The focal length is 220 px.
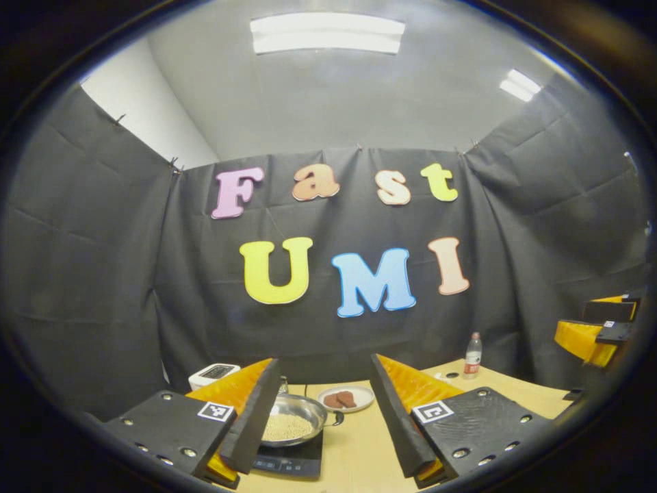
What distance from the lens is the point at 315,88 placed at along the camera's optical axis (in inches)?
74.10

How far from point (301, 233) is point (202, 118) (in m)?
2.518

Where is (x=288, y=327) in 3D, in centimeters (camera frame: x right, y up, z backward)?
(-17.9, -41.1, -90.6)

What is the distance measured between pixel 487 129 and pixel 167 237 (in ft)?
12.303

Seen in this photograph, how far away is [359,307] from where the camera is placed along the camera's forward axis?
3.093 feet

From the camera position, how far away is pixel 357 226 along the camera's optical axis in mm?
1069

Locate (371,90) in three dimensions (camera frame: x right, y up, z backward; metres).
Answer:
(0.495, 2.050, -1.876)

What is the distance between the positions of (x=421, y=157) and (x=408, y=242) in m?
0.757

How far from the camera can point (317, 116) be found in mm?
2257

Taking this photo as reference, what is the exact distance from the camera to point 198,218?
1.081m

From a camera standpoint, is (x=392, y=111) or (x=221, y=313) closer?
(x=221, y=313)

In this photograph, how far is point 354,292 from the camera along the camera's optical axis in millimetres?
960

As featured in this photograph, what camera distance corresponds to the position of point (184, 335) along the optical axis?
838 millimetres

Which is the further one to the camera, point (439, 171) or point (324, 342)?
point (439, 171)

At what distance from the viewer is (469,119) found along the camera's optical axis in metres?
1.951

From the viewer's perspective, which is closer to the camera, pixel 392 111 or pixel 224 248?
pixel 224 248

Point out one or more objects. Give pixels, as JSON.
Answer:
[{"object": "induction cooktop", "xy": [292, 462]}]

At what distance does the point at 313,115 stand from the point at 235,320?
261.7 centimetres
